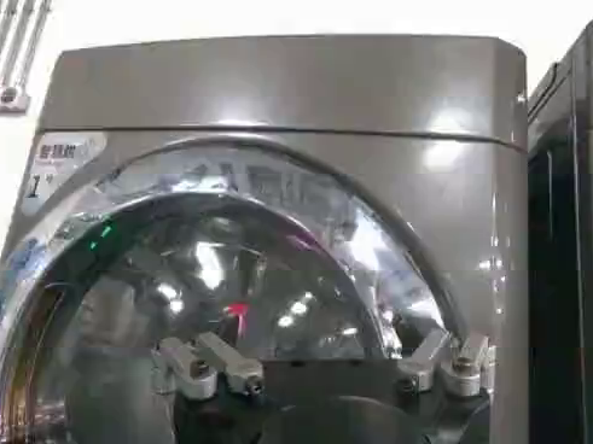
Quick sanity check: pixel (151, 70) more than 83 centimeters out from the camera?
no

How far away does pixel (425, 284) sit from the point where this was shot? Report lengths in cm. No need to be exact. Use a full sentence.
The distance between the lens and pixel (425, 284) is 41 centimeters.

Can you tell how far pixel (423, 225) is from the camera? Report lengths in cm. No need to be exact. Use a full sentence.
The range from the camera to pixel (423, 225) is 43 centimeters.

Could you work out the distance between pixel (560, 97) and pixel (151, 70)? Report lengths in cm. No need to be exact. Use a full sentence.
As the crow flies, pixel (560, 97) to pixel (151, 70) is 53 centimeters.

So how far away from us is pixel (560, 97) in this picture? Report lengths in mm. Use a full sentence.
Pixel (560, 97) lies at roughly 489 millimeters from the camera.

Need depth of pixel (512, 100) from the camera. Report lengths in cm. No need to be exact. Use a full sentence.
Pixel (512, 100) lies at roughly 46 centimeters from the camera.

